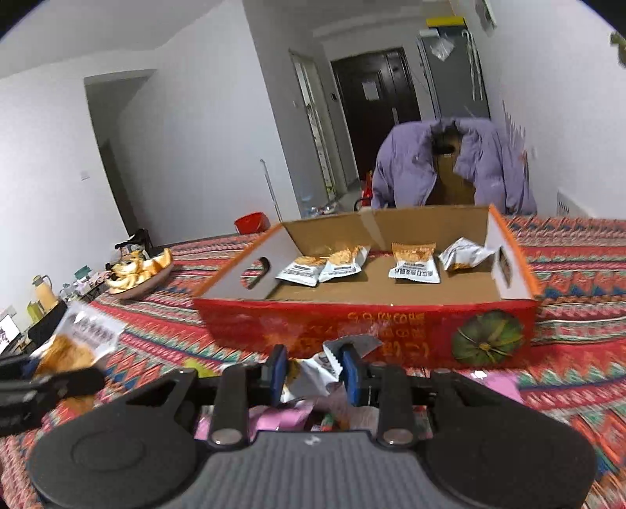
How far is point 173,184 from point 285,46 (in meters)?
2.171

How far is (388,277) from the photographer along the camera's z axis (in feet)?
1.198

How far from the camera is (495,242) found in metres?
0.296

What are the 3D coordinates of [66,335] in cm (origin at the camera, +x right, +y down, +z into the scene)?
(-18.4, 3.9, 15.5)

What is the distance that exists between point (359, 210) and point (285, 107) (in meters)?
1.850

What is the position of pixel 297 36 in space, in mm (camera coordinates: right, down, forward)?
(-215, -3195, 2758)

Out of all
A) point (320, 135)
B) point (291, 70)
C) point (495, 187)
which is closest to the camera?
point (495, 187)

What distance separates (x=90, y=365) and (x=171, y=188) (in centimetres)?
372.9

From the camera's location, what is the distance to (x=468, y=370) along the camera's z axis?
0.680 feet

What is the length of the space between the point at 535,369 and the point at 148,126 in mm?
4050

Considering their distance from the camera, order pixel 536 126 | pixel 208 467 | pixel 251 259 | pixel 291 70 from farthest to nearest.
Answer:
pixel 291 70
pixel 536 126
pixel 251 259
pixel 208 467

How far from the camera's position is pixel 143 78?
247.7 centimetres

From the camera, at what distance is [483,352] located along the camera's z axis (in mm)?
195

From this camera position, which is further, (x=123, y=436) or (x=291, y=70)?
(x=291, y=70)

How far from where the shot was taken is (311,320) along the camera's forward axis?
239 mm

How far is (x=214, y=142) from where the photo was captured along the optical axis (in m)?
2.707

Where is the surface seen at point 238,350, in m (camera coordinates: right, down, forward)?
(-0.084, 0.075, 0.311)

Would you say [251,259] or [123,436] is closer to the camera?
[123,436]

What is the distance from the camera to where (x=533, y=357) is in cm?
19.3

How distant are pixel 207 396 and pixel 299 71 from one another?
384.3 centimetres

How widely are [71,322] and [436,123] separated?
113.6cm

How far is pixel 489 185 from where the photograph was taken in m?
0.853

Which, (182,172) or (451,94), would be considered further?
(182,172)
